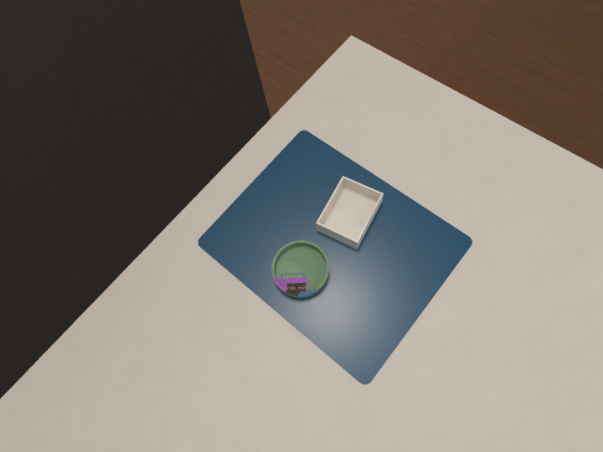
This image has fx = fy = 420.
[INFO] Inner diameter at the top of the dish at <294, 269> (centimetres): 7.1 cm
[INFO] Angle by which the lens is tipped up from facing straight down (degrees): 22 deg
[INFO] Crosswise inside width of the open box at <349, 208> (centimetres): 5.8 cm
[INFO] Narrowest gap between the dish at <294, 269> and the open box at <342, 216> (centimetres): 2.4 cm
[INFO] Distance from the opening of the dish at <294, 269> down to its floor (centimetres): 1.3 cm
